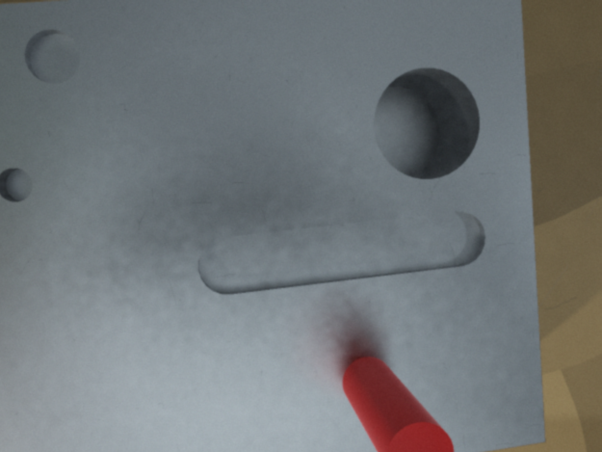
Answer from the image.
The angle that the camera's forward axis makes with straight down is 9°.
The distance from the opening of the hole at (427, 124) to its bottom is 0.034 m.
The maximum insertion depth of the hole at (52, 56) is 0.005 m.
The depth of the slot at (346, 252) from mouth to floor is 0.003 m.
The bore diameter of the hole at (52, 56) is 0.016 m.
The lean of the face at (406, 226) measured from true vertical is 90°.
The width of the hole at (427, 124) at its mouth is 0.036 m.
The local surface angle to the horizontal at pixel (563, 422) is 0°.
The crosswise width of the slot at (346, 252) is 0.019 m.
